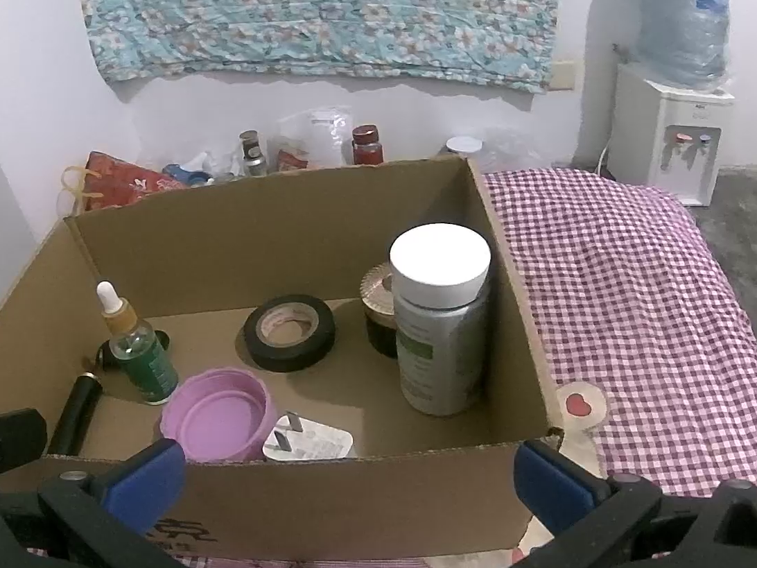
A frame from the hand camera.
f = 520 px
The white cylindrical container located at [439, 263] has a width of 4.7 cm.
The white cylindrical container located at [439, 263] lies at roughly 24.7 cm from the camera.
